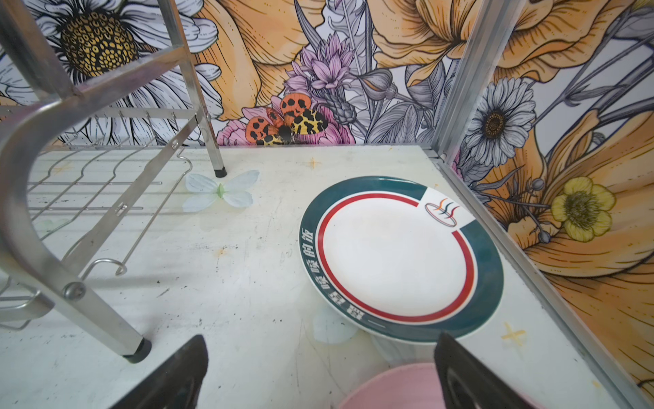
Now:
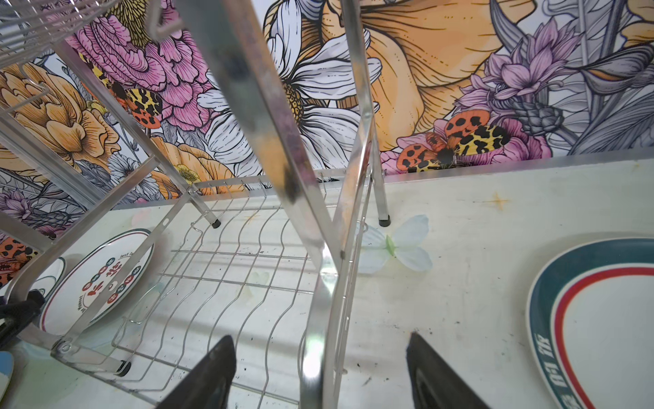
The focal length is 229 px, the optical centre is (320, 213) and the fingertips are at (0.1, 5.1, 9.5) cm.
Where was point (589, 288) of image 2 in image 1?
[349, 205]
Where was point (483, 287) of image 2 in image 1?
[286, 214]
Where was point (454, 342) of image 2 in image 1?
[254, 250]
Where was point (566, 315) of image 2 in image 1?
[330, 221]
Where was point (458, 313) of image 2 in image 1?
[263, 232]
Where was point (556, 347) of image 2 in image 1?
[317, 239]
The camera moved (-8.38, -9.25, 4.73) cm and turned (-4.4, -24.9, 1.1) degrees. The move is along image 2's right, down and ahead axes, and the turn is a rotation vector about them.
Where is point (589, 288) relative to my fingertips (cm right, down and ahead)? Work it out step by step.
Match in image 1: (349, 205)
Lens distortion: small
Corrected for the turn = (349, 205) rotated by (4.4, 24.9, -1.1) degrees = (464, 182)
Disparity in x = 464 − 589 = -125 px
Pixels from centre = 464 − 320 = 144 px
Depth = (focal length × move right − pixels from centre × move ahead) ÷ disparity = (229 × (-8.38) − 144 × 4.73) ÷ (-125) = (-1919.02 − 681.12) ÷ (-125) = -2600.14 ÷ (-125) = 20.8 cm
Right of the camera ≈ 24.5 cm
Down from the camera ≈ 6.3 cm
Offset = (right, down, depth) − fingertips = (24.5, 6.3, 20.8) − (0.1, 5.1, 9.5) = (24.4, 1.2, 11.3) cm
Between the fingers? no
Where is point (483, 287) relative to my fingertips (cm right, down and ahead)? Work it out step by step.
Match in image 1: (286, 214)
Lens distortion: small
Corrected for the turn = (286, 214) rotated by (4.4, 24.9, -1.1) degrees = (388, 196)
Disparity in x = 388 − 483 = -95 px
Pixels from centre = 388 − 320 = 68 px
Depth = (focal length × move right − pixels from centre × move ahead) ÷ disparity = (229 × (-8.38) − 68 × 4.73) ÷ (-95) = (-1919.02 − 321.64) ÷ (-95) = -2240.66 ÷ (-95) = 23.6 cm
Right of the camera ≈ 16.8 cm
Down from the camera ≈ 7.1 cm
Offset = (right, down, depth) − fingertips = (16.8, 7.1, 23.6) − (0.1, 5.1, 9.5) = (16.7, 2.0, 14.1) cm
Between the fingers? no
